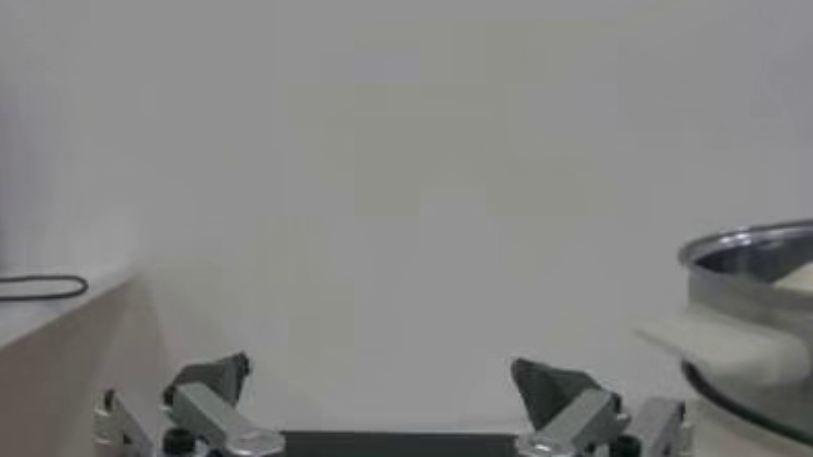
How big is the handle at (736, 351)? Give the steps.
True size: about 7.9 cm
Edge pixels: (649, 323), (806, 374)
Apparent size = sqrt((806 - 649)^2 + (374 - 323)^2) = 165 px
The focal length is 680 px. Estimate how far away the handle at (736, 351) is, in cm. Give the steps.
Distance = focal length * true size / apparent size = 680 * 7.9 / 165 = 32.6 cm
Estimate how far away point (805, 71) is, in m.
0.66
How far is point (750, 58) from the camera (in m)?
0.66
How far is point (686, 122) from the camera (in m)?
0.67
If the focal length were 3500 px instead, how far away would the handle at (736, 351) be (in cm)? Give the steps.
Distance = focal length * true size / apparent size = 3500 * 7.9 / 165 = 167.6 cm
